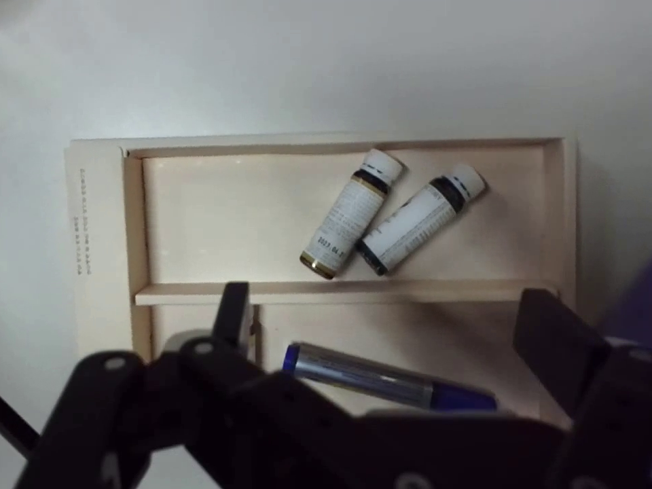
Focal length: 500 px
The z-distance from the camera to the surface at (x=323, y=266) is 28.5 centimeters.
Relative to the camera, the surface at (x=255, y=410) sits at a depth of 8.8 centimeters.
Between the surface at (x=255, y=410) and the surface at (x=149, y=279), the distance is 24.1 centimeters.
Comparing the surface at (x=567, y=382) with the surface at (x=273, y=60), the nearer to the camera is the surface at (x=567, y=382).
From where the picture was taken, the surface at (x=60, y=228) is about 31.1 centimeters away.
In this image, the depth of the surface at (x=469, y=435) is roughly 9.3 centimeters.
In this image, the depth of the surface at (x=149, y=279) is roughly 30.8 centimeters.
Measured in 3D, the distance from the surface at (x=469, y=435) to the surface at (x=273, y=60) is 25.9 centimeters.
